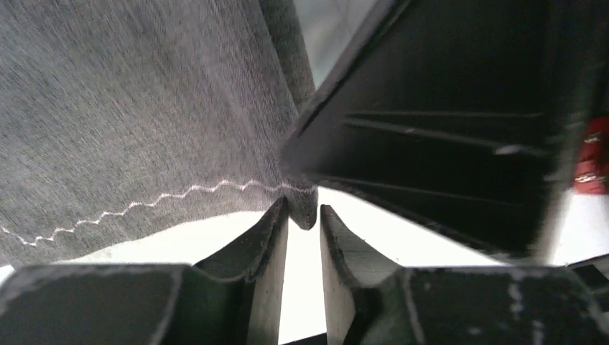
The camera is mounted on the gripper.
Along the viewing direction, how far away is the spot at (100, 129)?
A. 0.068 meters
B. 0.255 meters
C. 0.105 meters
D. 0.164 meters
D. 0.164 meters
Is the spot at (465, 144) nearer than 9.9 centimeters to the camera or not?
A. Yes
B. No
A. Yes
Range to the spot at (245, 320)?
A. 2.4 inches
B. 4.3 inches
A. 2.4 inches
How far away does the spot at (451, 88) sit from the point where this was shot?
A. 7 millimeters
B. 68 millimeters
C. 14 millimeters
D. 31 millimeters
B. 68 millimeters
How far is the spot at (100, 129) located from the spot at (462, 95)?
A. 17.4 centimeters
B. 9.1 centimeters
A. 17.4 centimeters
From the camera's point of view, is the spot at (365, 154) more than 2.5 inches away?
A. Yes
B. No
A. Yes
